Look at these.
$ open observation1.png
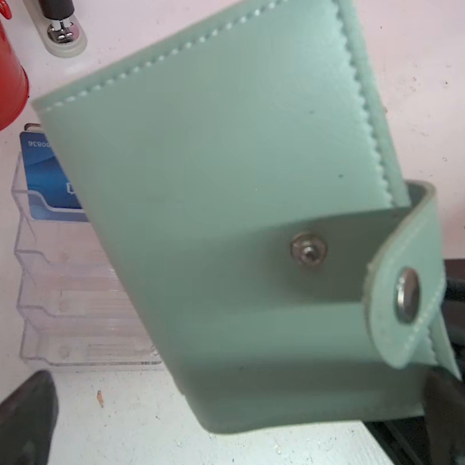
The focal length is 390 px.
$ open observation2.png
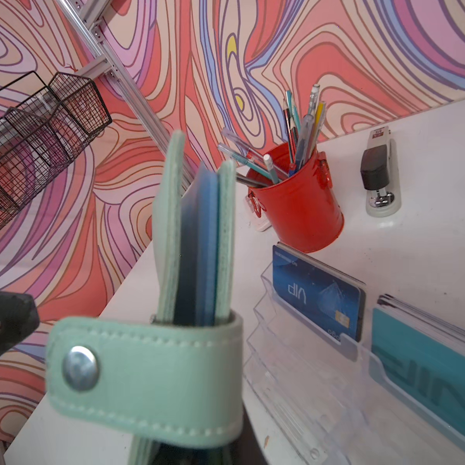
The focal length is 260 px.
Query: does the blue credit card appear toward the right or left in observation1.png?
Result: left
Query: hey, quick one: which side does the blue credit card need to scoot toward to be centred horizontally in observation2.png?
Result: left
